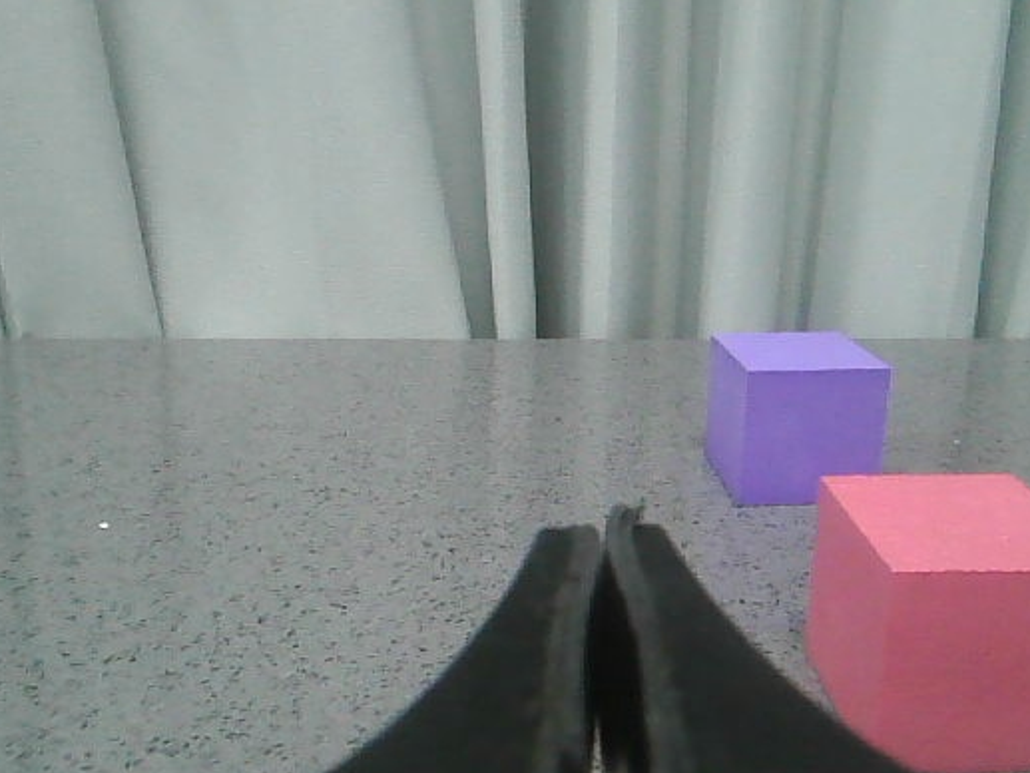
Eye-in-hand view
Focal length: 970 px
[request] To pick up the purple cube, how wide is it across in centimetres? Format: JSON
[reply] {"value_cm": 7.9}
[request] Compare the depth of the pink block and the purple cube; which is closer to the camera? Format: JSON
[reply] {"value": "pink block"}
